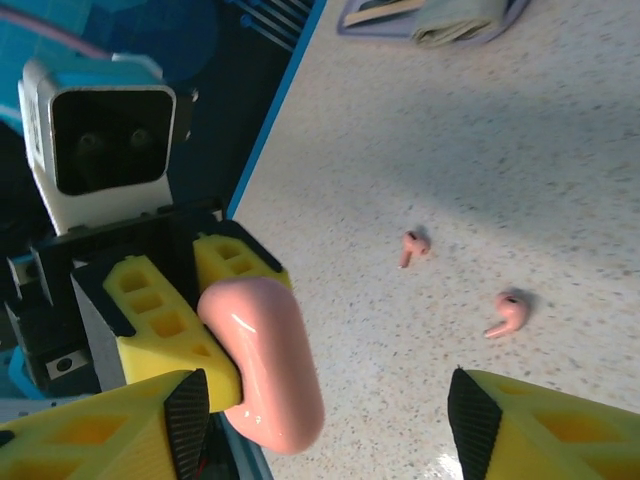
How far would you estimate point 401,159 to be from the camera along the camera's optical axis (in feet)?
1.22

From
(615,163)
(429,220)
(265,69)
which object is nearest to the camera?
(615,163)

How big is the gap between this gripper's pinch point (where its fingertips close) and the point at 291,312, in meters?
0.03

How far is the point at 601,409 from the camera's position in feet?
0.22

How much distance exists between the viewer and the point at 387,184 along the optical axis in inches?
14.89

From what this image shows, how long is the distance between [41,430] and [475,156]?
1.005ft

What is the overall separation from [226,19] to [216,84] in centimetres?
10.4

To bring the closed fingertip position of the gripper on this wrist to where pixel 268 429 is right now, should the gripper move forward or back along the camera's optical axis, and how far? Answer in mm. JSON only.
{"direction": "forward", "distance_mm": 28}

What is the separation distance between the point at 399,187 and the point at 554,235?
0.15 m

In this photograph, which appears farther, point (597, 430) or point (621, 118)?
point (621, 118)

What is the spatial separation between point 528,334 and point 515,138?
0.14 metres

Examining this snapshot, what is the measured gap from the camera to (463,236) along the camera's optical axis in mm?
290

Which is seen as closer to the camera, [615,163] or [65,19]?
[615,163]

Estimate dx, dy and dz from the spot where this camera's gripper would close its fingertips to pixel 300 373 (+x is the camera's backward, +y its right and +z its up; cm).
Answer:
(-2.7, -0.8, -0.5)

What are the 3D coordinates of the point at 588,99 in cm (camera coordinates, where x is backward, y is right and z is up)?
(-24.4, 16.8, 9.1)

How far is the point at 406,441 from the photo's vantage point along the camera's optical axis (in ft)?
0.91

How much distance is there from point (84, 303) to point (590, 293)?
24.2 centimetres

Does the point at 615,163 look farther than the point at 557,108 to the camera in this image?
No

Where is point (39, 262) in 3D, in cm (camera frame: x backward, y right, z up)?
(-14.4, -10.5, -0.7)

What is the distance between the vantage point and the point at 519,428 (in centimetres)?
6.2

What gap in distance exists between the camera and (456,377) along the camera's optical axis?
0.289ft

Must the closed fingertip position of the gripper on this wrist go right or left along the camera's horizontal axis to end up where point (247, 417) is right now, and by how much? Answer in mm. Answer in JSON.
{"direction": "left", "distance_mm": 25}

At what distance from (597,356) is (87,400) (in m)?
0.23

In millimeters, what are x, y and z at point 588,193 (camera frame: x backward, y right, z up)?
(-228, 157, 30)

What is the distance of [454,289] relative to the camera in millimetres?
283

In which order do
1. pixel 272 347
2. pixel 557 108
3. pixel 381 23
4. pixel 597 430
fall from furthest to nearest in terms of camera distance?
pixel 381 23 > pixel 557 108 > pixel 272 347 > pixel 597 430

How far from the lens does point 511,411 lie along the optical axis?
67 millimetres
